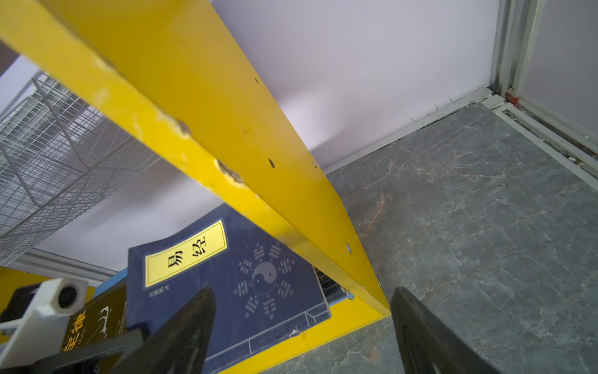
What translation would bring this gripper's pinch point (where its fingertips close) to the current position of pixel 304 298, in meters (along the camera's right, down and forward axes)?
(0.003, 0.038, 0.075)

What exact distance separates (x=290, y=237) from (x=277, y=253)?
93mm

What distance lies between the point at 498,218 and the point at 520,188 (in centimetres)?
5.2

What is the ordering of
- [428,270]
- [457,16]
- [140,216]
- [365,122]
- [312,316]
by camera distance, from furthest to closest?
[140,216] > [365,122] > [457,16] > [428,270] > [312,316]

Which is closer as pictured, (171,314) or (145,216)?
(171,314)

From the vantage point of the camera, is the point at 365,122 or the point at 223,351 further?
the point at 365,122

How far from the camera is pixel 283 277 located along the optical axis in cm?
18.3

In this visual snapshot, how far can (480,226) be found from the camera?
0.283 metres

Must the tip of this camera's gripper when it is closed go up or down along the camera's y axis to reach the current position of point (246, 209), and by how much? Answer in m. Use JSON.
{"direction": "up", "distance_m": 0.039}

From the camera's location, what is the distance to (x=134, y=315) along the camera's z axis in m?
0.203

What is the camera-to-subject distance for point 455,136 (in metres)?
0.369

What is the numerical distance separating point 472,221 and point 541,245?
65 mm

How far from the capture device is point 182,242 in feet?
0.788

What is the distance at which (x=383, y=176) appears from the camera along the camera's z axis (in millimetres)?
396

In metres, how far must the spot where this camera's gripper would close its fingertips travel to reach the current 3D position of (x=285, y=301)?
0.093

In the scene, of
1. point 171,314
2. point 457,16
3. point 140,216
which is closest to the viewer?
point 171,314

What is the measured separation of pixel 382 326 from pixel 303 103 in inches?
13.88

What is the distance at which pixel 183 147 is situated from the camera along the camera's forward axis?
6.6 centimetres

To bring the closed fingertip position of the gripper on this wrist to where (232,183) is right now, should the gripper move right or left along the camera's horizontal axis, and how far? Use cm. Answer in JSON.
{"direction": "left", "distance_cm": 2.5}

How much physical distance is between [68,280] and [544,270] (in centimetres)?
51.1

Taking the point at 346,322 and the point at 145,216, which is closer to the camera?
the point at 346,322

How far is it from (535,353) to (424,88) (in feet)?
1.255

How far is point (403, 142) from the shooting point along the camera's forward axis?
41.5cm

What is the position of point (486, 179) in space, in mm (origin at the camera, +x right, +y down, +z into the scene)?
(271, -1, 310)

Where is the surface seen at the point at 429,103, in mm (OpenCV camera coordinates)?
(260, -148, 430)

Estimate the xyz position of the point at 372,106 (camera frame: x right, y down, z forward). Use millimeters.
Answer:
(140, -138, 417)

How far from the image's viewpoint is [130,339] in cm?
18.5
